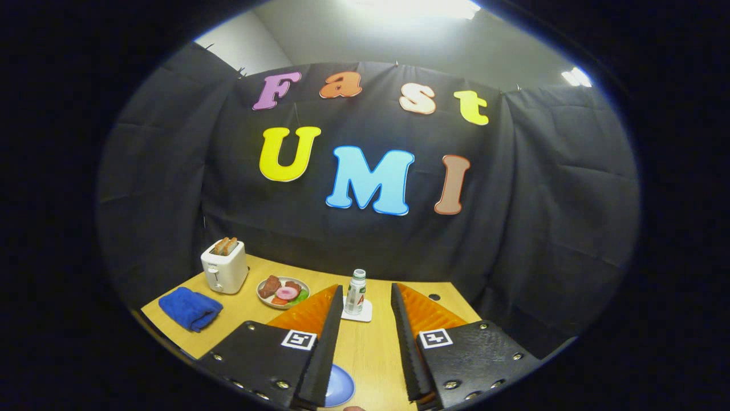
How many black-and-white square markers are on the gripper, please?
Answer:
There are two black-and-white square markers on the gripper.
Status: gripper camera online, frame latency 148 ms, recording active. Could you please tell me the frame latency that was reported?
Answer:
The reported frame latency is 148 ms.
What's the depth of the surface at (x=361, y=75) in this frame?
Answer:
66.1 cm.
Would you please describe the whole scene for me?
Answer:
A wide-angle view shows a light wooden table surrounded by black fabric, with colourful letters hung on the cloth behind it. Various household and food items are set out on the table, and two gripper fingers reach in from the bottom of the picture.
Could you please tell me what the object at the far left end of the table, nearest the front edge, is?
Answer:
A folded blue cloth.
